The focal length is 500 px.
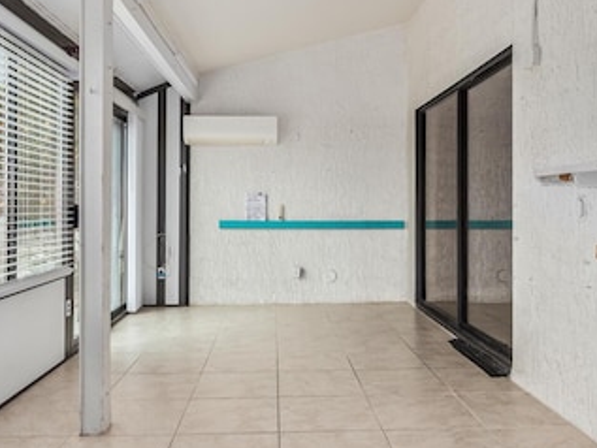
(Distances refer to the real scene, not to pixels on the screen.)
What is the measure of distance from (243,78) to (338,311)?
9.59 feet

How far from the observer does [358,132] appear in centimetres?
596

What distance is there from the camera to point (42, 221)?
11.1 ft

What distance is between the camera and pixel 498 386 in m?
3.25

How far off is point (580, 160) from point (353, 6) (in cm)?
312

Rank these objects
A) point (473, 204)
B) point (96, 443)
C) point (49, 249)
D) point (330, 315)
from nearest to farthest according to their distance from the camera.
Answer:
point (96, 443)
point (49, 249)
point (473, 204)
point (330, 315)

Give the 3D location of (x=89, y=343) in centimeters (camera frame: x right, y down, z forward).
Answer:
(-107, 61, 253)

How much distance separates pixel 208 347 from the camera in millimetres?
4143

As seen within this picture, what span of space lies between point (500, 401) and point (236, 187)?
3.76m

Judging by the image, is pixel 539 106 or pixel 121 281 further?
pixel 121 281

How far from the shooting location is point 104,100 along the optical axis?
8.30ft

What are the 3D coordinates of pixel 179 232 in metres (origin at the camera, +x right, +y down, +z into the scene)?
(-1.40, 0.09, 5.79)

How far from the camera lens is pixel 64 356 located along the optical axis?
3.78m

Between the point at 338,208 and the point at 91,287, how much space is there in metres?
3.78

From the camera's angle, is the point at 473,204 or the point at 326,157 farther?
the point at 326,157

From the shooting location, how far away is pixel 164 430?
8.53ft

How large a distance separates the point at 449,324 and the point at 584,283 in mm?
2195

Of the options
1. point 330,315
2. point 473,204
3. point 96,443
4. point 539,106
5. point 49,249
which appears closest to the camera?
point 96,443

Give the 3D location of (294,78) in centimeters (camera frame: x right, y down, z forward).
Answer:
(-6, -174, 591)

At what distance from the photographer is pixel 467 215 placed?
4.21m

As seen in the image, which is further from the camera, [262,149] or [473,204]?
[262,149]

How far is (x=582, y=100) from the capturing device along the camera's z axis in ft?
8.40

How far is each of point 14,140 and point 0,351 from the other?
1.27 meters
